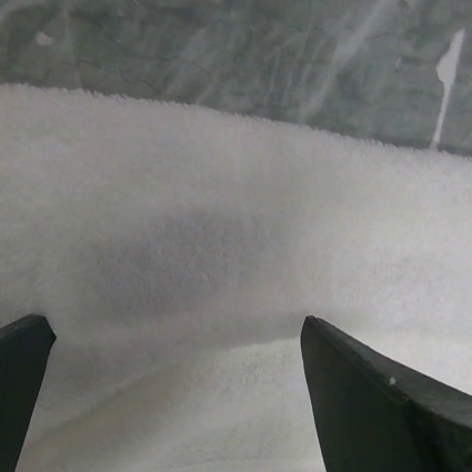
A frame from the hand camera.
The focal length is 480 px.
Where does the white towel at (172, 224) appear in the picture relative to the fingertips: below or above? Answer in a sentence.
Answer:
In the picture, the white towel at (172, 224) is above the fingertips.
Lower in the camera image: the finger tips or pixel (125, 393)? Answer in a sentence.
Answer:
In the camera image, pixel (125, 393) appears lower than the finger tips.
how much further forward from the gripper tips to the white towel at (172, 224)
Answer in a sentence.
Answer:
The remaining forward travel before the fingers are even with the white towel is 3.1cm.
